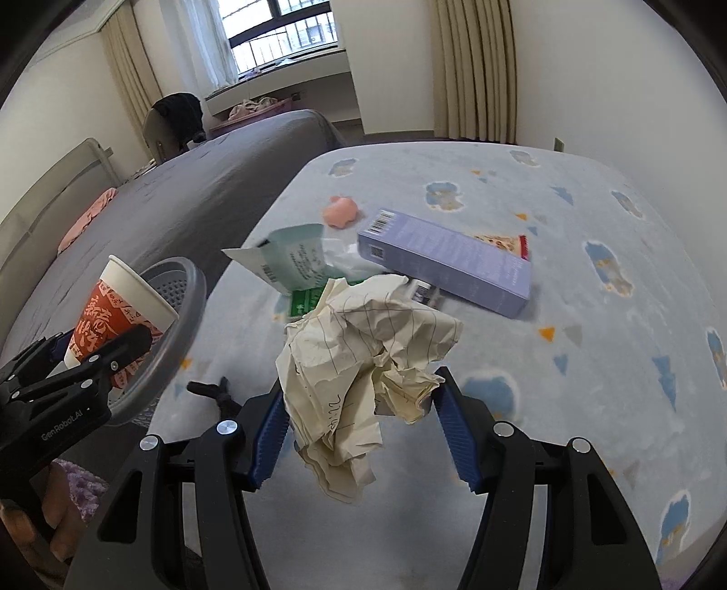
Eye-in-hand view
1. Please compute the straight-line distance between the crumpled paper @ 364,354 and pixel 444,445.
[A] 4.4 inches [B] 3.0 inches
[A]
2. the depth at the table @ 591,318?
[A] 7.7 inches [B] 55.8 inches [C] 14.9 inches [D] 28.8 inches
[A]
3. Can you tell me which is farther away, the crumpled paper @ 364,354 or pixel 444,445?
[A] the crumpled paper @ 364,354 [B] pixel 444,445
[B]
